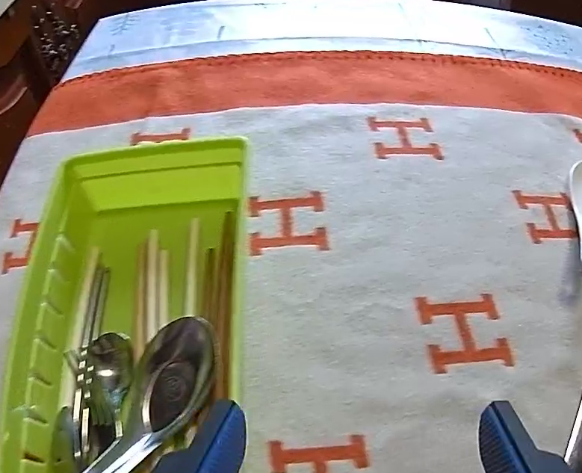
**Question:** Which is farther from the spot the photo was taken from, the surface at (4, 406) or the surface at (166, 177)? Use a full sentence.
**Answer:** In terms of distance to the camera, between the surface at (4, 406) and the surface at (166, 177) the larger belongs to the surface at (166, 177).

**Question:** What's the z-distance of the surface at (22, 308) from the camera, in cm? Use a full sentence.
**Answer:** In camera coordinates, the surface at (22, 308) has a depth of 20.3 centimetres.

**Question:** The surface at (308, 7) nearer to the lens than the surface at (336, 273)? True or false?
**Answer:** false

